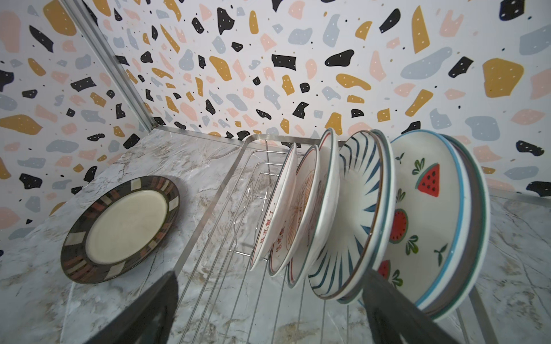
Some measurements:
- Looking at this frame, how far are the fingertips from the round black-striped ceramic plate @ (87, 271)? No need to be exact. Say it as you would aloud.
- Forty-two centimetres.
